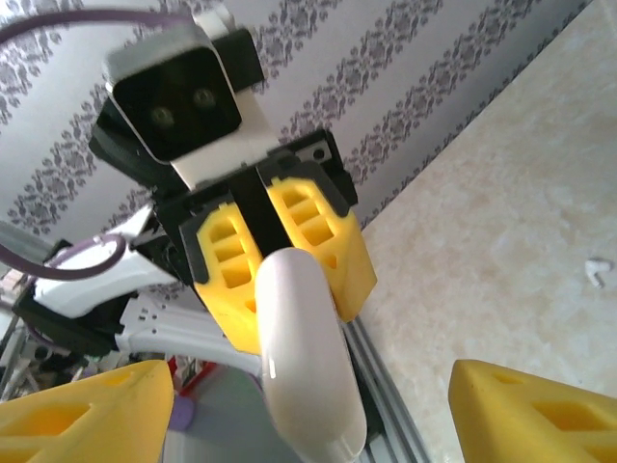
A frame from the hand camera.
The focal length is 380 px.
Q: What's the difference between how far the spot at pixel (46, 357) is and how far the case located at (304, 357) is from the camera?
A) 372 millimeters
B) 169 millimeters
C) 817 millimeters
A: A) 372 millimeters
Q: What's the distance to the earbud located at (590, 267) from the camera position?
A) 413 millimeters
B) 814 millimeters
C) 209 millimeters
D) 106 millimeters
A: A) 413 millimeters
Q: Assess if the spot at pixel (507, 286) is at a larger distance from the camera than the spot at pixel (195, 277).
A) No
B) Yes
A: B) Yes
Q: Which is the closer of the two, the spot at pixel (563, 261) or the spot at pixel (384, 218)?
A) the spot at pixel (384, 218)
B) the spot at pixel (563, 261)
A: B) the spot at pixel (563, 261)
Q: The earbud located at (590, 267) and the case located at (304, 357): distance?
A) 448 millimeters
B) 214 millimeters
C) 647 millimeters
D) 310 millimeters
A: A) 448 millimeters
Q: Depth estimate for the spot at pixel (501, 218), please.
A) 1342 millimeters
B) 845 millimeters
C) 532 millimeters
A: C) 532 millimeters
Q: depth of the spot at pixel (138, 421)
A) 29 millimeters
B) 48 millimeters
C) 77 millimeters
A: C) 77 millimeters
